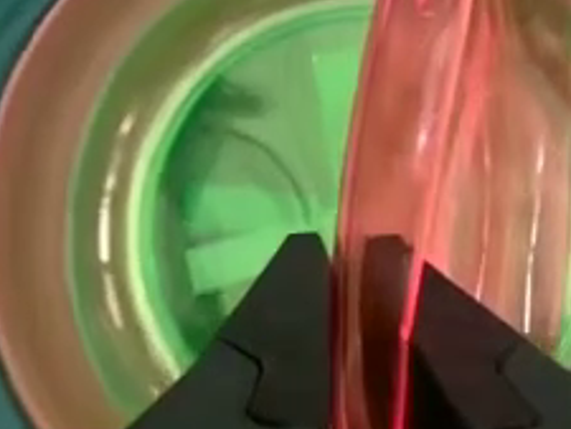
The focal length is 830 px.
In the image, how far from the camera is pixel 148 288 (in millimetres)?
215

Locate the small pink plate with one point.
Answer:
(452, 67)

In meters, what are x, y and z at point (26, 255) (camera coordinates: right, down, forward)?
(-0.068, 0.010, 0.218)

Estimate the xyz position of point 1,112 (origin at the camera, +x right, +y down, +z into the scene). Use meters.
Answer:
(-0.077, -0.027, 0.219)

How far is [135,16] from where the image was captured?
221 millimetres

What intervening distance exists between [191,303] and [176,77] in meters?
0.06

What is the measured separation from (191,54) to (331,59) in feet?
0.12

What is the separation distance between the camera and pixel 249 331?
0.251 feet

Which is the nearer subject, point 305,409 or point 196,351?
point 305,409

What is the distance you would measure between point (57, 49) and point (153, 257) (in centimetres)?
6.2

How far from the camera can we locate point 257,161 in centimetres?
22.0

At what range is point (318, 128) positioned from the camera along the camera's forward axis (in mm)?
220

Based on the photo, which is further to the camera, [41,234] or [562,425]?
[41,234]

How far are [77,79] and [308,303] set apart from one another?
156 mm

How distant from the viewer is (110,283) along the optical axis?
0.709 feet

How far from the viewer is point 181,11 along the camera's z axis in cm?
22.1

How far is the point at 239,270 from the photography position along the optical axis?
21.6cm
